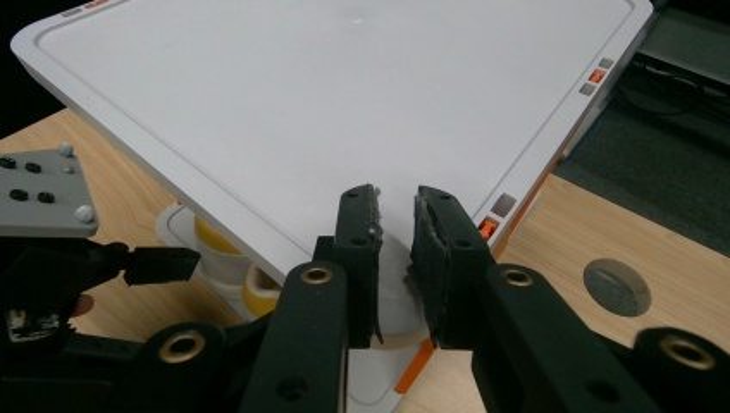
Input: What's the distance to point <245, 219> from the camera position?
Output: It's roughly 115 mm from the lens.
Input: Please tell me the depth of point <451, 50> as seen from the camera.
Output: Close to 182 mm.
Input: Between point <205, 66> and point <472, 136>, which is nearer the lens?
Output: It looks like point <472, 136> is nearer.
